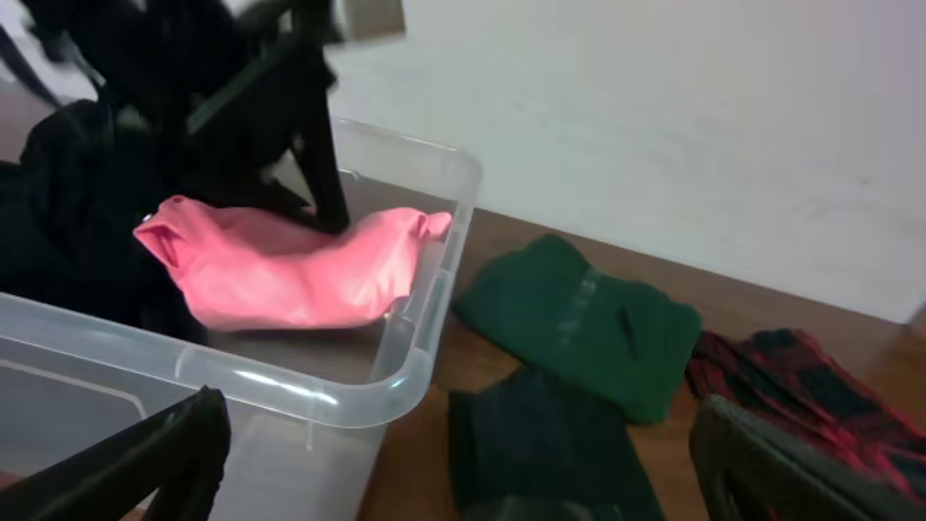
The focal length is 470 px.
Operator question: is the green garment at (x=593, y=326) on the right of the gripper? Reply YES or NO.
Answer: YES
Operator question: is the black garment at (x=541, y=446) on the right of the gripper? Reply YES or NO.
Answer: YES
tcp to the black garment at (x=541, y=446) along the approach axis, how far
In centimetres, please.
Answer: 12.0
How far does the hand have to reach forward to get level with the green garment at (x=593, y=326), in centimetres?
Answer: 23.2
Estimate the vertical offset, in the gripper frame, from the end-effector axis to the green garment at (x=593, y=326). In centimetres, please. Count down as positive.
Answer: 12.3
